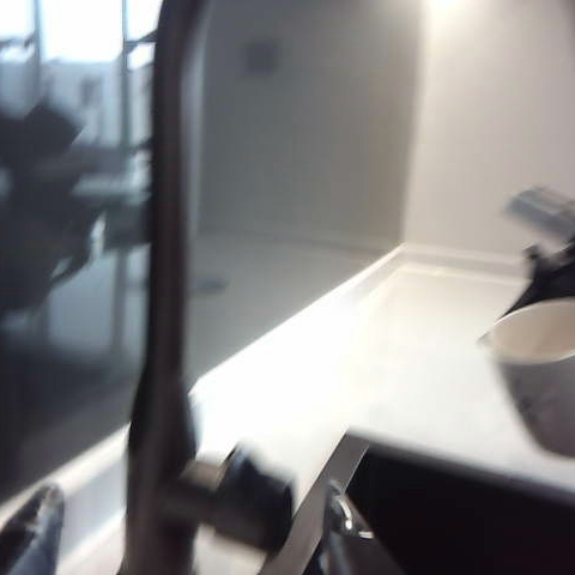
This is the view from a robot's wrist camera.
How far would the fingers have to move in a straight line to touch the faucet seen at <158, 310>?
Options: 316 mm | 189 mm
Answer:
189 mm
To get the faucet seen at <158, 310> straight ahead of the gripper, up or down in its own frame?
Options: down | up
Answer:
down
